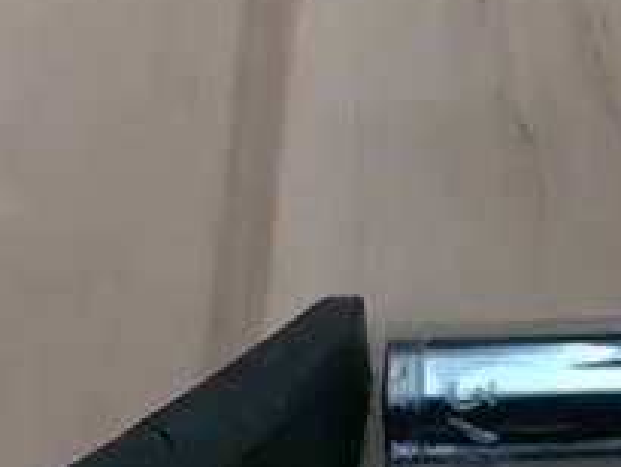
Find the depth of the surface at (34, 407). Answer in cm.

~11.6 centimetres

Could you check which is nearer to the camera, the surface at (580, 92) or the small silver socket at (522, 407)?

The small silver socket at (522, 407)

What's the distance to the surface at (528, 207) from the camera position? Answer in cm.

~11.5 centimetres

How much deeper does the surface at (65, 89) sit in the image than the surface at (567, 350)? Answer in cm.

~3.5 centimetres

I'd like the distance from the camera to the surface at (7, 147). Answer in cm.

~12.8 centimetres

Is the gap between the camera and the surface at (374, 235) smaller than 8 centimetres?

No

